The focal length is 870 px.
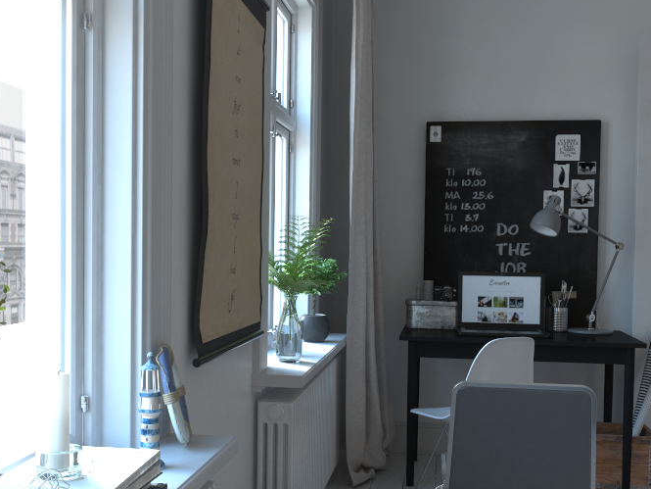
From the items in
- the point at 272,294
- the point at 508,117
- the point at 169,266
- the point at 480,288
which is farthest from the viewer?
the point at 508,117

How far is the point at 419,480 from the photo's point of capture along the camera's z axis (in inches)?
158

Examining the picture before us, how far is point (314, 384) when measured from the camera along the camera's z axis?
353 cm

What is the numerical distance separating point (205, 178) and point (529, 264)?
3.04 metres

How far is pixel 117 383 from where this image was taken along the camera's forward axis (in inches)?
73.0

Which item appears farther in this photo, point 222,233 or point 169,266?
point 222,233

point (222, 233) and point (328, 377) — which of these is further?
point (328, 377)

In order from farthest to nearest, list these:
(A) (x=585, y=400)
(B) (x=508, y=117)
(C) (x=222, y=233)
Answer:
(B) (x=508, y=117) → (A) (x=585, y=400) → (C) (x=222, y=233)

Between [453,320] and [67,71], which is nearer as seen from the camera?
[67,71]

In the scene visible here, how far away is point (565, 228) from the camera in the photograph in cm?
489

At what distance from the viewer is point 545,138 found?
490 centimetres

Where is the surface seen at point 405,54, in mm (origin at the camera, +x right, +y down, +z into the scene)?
(460, -1092, 5066)

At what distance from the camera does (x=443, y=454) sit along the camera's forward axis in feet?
10.2

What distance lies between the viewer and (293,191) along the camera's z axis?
166 inches

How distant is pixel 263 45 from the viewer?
2.97 metres

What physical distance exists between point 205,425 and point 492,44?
3.31 metres

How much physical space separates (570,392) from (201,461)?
1.28m

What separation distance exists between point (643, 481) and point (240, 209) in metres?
2.78

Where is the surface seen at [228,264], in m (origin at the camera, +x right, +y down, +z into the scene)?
(-0.28, 0.06, 2.53)

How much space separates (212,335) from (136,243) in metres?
0.58

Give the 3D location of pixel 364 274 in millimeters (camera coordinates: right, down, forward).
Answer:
(193, 151, 4302)

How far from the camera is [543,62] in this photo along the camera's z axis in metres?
4.96

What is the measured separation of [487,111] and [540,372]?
152cm
